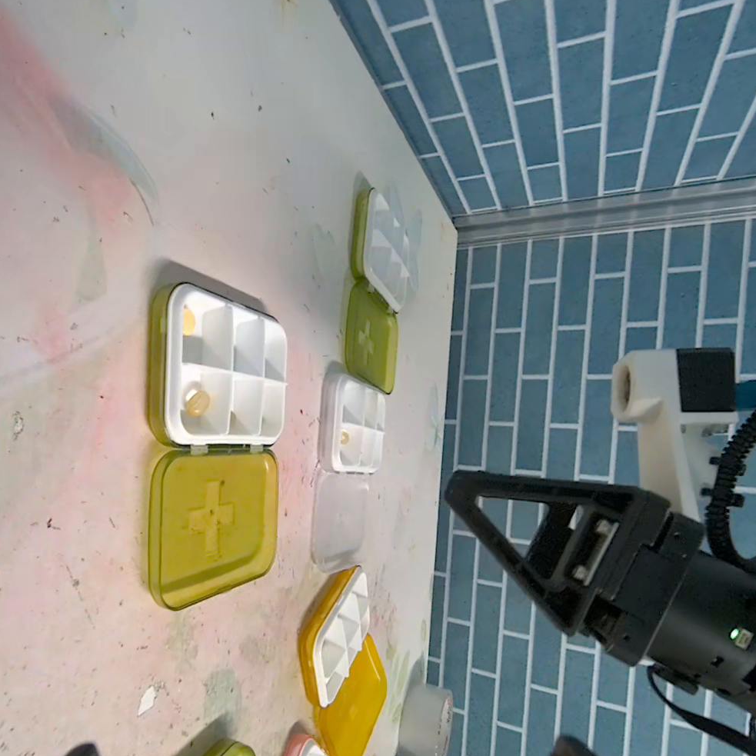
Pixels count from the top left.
Input: Would turning the camera right reduce the error in centring the white compartmented tray at 227,341?
Output: no
Input: Suppose the photo fades out column by column, beginning on the left. Is the white compartmented tray at 227,341 gone before the middle of the picture?
Output: yes
